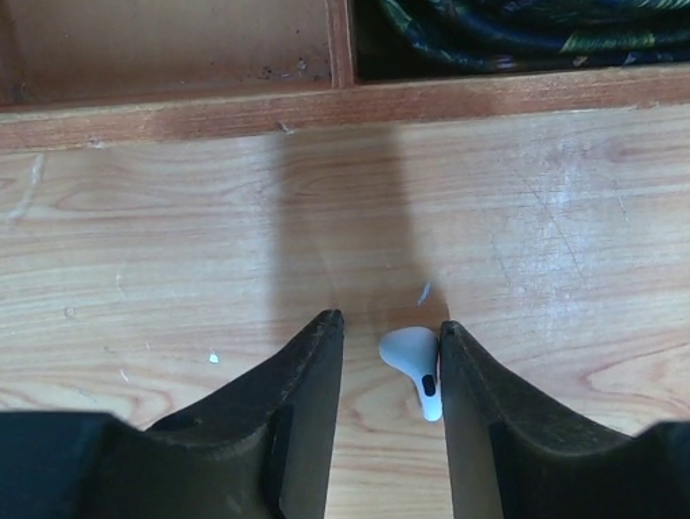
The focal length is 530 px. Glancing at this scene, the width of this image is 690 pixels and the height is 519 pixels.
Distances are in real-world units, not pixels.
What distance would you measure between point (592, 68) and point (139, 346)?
0.449ft

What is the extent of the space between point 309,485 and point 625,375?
10.9cm

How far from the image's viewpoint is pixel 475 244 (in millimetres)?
142

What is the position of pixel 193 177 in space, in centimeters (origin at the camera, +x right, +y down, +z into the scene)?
(-3.9, -2.1, 14.0)

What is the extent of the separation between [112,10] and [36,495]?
121mm

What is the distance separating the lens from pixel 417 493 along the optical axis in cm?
17.3

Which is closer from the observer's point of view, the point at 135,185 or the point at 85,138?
the point at 85,138

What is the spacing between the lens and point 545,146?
13.1 cm

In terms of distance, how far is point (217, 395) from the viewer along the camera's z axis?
0.291ft

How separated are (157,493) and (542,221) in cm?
12.1

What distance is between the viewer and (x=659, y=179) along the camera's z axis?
0.13 m

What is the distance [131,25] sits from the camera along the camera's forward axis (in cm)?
12.5

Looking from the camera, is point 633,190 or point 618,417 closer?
point 633,190

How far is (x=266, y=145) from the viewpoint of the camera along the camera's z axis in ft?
0.45

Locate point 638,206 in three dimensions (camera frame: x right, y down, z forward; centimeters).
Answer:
(7.8, -1.4, 13.5)

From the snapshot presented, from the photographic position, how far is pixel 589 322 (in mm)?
148

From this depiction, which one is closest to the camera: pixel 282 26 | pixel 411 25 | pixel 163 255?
pixel 411 25

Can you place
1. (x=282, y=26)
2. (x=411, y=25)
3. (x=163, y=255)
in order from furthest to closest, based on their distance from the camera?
(x=163, y=255) > (x=282, y=26) > (x=411, y=25)

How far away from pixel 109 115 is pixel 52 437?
0.07m

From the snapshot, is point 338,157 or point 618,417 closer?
point 338,157

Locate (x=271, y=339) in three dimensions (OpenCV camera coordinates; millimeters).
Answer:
(-21, 23, 155)

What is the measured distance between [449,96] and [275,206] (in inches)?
2.72

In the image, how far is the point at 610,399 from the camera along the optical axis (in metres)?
0.16
